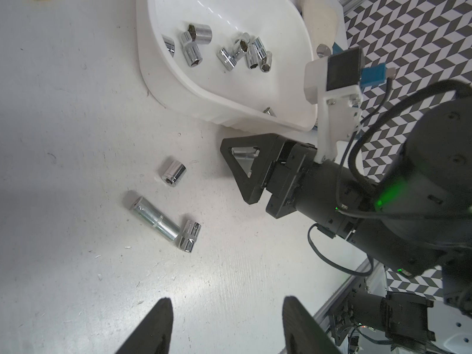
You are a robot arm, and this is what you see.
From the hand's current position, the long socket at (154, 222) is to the left.
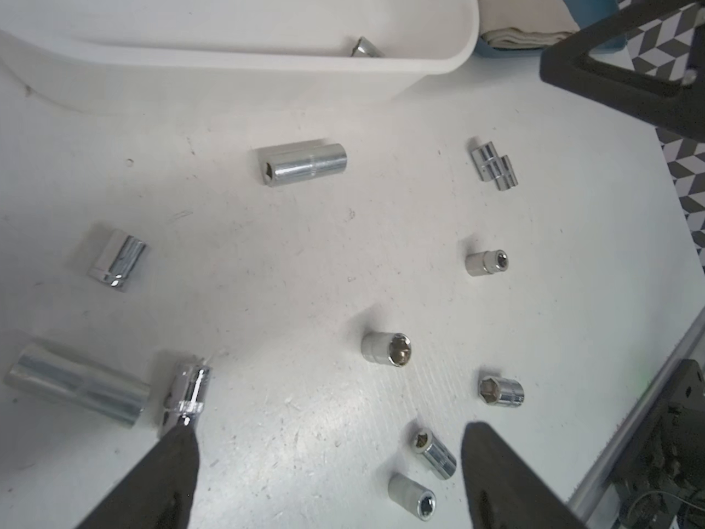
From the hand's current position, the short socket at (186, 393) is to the left.
